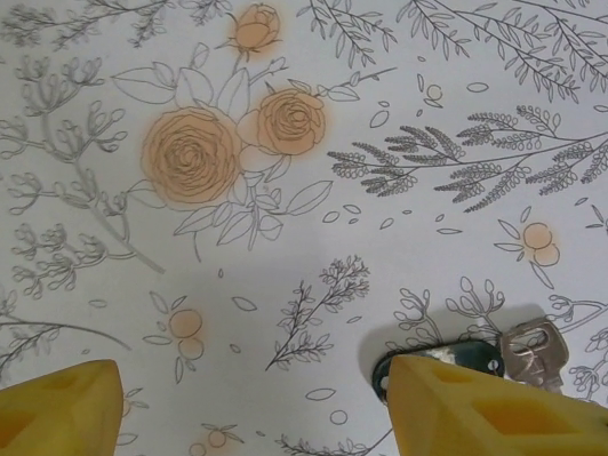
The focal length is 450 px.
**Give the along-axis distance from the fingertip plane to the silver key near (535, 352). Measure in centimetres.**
5.8 centimetres.

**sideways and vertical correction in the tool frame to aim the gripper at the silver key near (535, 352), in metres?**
0.107 metres right, 0.047 metres down.

